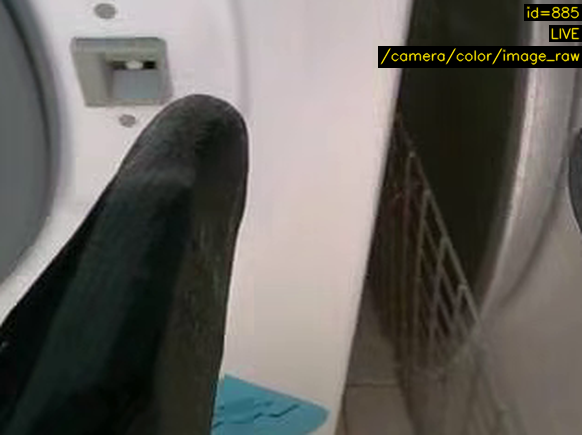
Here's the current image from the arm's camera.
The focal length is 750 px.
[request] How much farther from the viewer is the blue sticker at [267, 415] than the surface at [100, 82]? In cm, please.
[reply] ~23.2 cm.
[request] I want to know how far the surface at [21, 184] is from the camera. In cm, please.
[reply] ~26.8 cm.
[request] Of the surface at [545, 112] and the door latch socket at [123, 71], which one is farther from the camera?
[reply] The surface at [545, 112].
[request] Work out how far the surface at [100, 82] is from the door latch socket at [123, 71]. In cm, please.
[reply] ~0.9 cm.
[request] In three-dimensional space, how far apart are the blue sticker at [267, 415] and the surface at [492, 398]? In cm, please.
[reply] ~14.4 cm.
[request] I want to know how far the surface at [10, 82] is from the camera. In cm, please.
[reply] ~23.1 cm.
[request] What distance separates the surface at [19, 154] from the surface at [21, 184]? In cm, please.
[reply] ~1.5 cm.
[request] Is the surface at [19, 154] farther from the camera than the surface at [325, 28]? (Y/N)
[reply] Y.
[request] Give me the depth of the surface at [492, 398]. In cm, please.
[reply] ~48.9 cm.
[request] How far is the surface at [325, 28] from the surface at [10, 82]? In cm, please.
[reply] ~10.0 cm.
